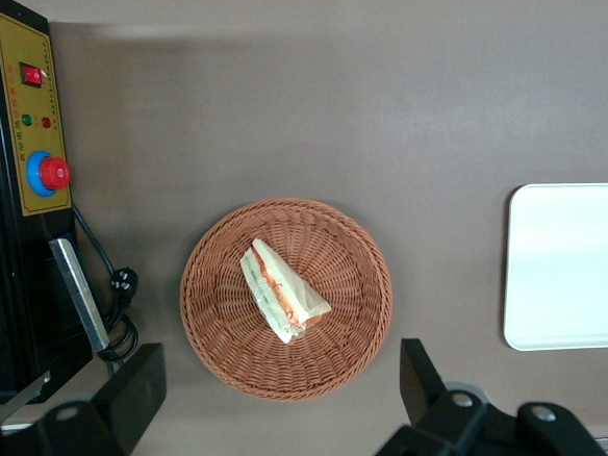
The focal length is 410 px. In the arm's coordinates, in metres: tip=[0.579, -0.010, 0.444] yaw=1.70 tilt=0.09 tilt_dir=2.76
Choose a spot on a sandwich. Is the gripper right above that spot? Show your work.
Sandwich: at (282, 290)
Going straight down, the gripper lands at: (313, 223)
Offset right in the picture ≈ -0.040 m
Offset up in the picture ≈ -0.077 m
Picture right, in the arm's axes = (cos(yaw), sin(yaw)) = (cos(1.70), sin(1.70)) = (-0.129, 0.992)
Picture up, in the arm's axes = (-sin(yaw), cos(yaw)) = (-0.992, -0.129)
Move = offset right · picture right + offset up · picture up = -0.040 · (-0.129, 0.992) + (-0.077) · (-0.992, -0.129) = (0.082, -0.030) m
Target = tip + move = (0.579, -0.010) + (0.082, -0.030) = (0.661, -0.040) m
Length of the move = √(0.082² + (-0.030)²) = 0.087 m
Lined up (within 0.02 m)? 0.087 ≥ 0.02, so no
